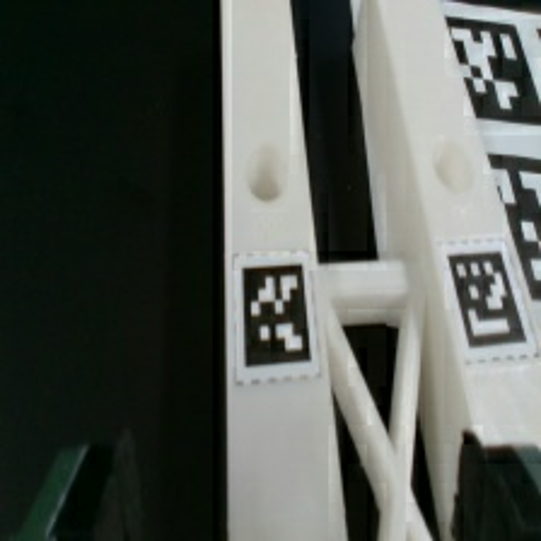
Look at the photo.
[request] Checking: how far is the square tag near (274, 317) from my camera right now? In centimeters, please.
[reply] 11.2 cm
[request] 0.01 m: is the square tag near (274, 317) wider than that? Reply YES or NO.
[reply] YES
